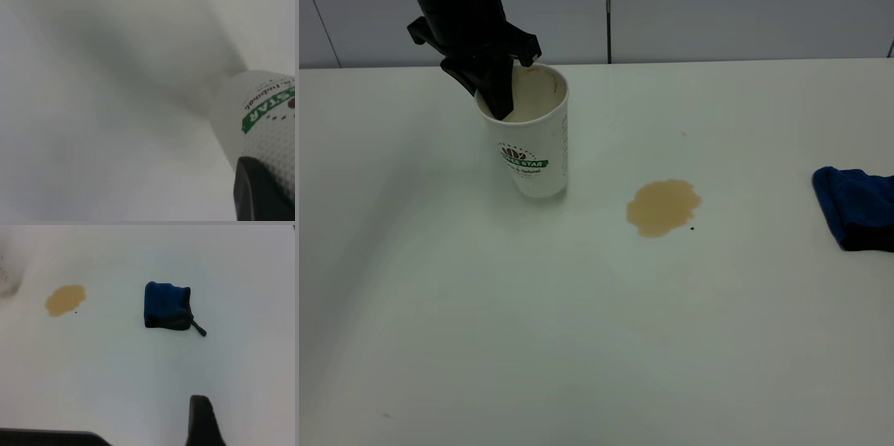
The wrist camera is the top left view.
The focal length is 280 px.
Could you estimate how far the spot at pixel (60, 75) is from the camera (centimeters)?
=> 22.3 centimeters
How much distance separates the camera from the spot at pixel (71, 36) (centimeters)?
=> 21.8 centimeters
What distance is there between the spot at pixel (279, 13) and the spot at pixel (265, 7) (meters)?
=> 0.014 meters
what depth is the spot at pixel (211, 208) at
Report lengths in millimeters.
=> 274 millimeters
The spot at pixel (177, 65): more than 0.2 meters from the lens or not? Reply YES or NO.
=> YES
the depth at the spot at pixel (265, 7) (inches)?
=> 9.3 inches
